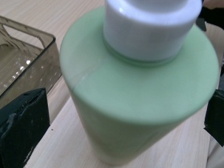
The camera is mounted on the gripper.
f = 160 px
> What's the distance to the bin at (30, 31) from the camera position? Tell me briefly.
Approximately 24.3 centimeters.
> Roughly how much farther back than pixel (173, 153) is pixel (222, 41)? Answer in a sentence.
I'd say 13.7 centimeters.
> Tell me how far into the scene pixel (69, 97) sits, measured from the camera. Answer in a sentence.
That's 26.6 centimeters.
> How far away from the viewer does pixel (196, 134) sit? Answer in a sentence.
I'd estimate 24.2 centimeters.
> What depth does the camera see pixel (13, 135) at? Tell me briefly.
6.0 centimeters from the camera.
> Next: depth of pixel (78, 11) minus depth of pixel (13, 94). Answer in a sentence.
Depth difference is 20.1 centimeters.
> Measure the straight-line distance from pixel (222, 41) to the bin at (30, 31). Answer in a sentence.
I get 39.6 centimeters.
